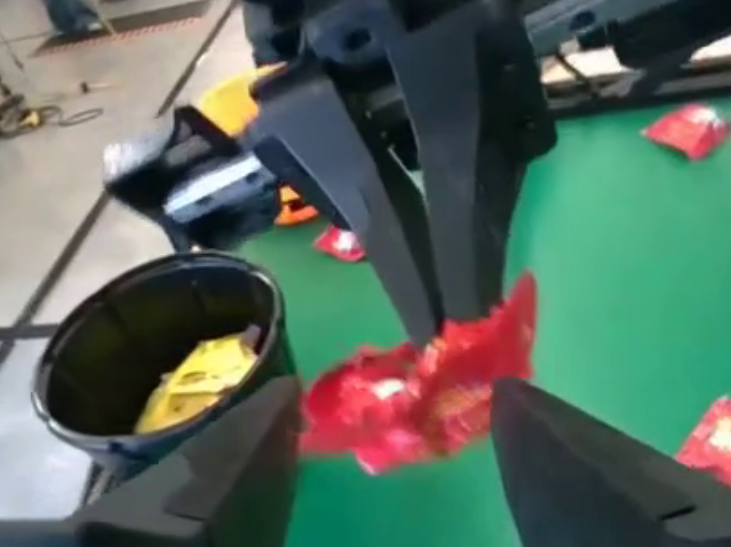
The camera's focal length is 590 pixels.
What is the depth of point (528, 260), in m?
0.565
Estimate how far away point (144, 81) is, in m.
3.636
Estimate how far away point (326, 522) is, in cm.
41.9
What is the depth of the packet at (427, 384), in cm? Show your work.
Real size ≈ 2.6 cm
Edges: (408, 343), (457, 450)
Size in pixels = √((457 − 408)² + (450 − 343)²) = 118 px
Depth = focal length × real size / size in pixels = 590 × 2.6 / 118 = 13.0 cm
